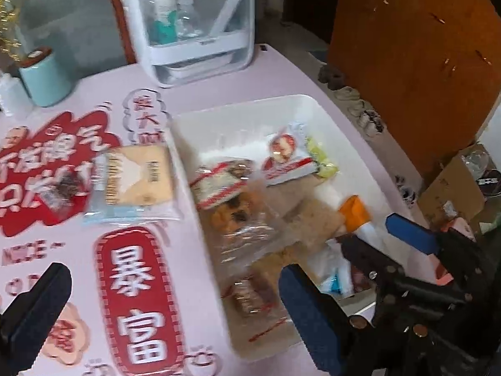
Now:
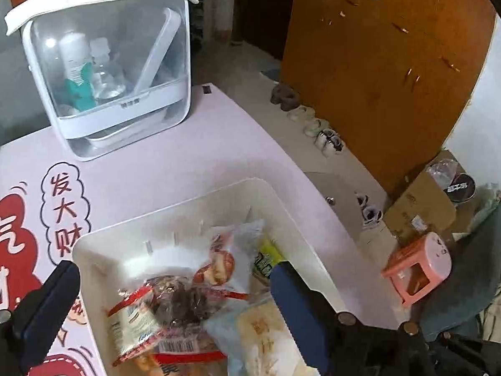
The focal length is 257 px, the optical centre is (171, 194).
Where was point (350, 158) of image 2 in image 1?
[390, 140]
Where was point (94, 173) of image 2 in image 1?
[173, 96]
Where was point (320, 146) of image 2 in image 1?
[363, 124]
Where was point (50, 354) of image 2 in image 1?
[125, 226]
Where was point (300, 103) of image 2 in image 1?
[345, 83]
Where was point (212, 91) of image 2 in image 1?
[267, 49]
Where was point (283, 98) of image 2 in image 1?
[330, 77]
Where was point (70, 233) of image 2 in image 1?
[152, 135]
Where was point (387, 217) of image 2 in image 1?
[421, 201]
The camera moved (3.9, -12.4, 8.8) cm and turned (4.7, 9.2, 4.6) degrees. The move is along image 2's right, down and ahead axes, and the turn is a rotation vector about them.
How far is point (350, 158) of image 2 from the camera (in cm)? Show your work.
Match in image 1: (390, 140)
Lens distortion: too large to triangulate
Estimated depth ≈ 144.4 cm
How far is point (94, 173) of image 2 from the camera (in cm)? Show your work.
Match in image 1: (173, 96)
Lens distortion: too large to triangulate
Estimated depth ≈ 44.0 cm
